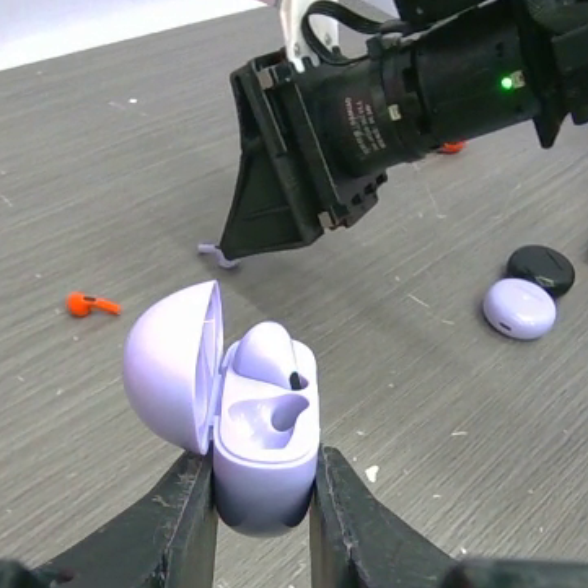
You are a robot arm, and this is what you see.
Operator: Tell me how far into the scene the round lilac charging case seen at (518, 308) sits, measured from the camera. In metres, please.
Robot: roughly 0.432 metres
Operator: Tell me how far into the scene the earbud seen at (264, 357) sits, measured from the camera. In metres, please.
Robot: roughly 0.136 metres
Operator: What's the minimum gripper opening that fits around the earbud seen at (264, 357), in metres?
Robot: roughly 0.013 metres
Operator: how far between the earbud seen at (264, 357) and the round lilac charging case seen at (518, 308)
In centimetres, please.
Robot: roughly 34.5 centimetres
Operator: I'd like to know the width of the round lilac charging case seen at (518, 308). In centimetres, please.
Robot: roughly 4.9 centimetres
